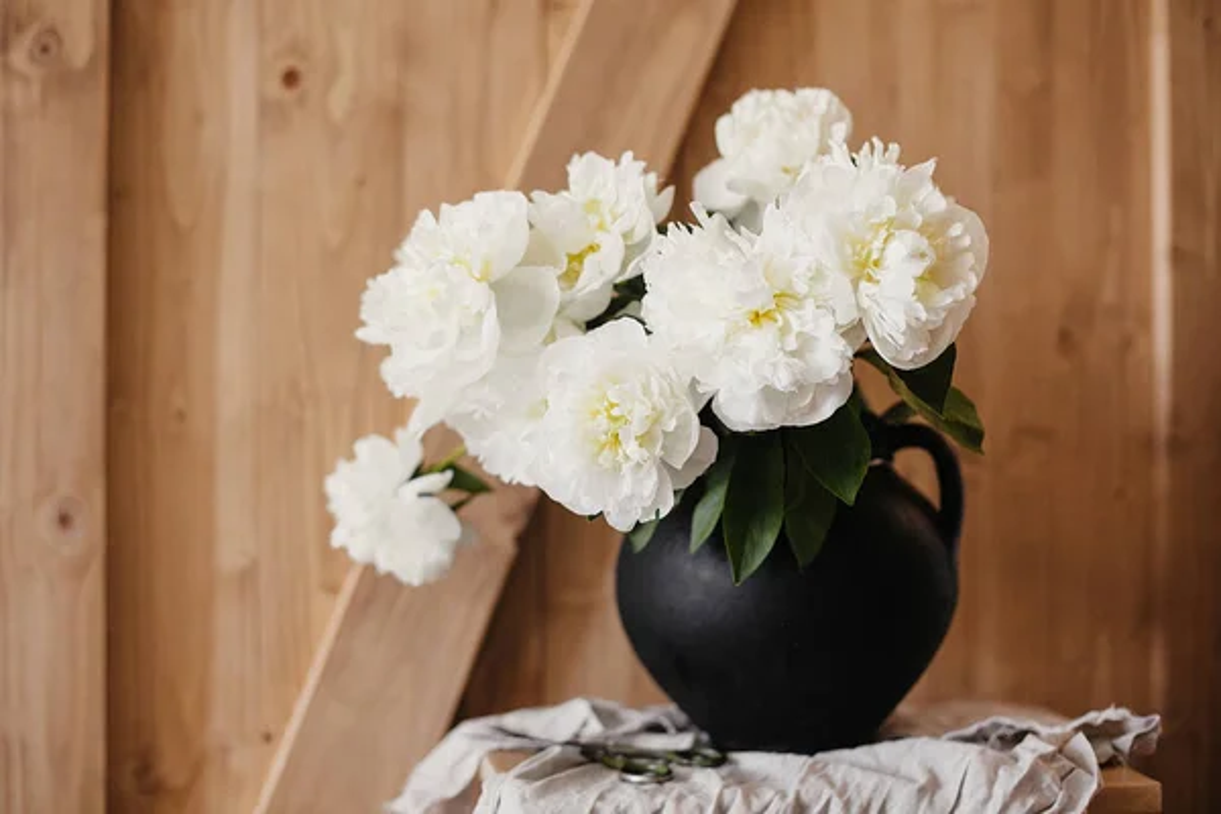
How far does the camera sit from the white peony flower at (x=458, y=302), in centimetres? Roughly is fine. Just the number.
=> 124
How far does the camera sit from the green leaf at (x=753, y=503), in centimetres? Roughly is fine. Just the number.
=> 127
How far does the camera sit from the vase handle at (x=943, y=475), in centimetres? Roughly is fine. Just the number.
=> 141
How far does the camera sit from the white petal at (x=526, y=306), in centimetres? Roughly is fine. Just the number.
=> 127
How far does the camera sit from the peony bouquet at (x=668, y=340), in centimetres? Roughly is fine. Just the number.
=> 120
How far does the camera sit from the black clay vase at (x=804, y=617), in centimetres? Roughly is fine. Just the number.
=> 132
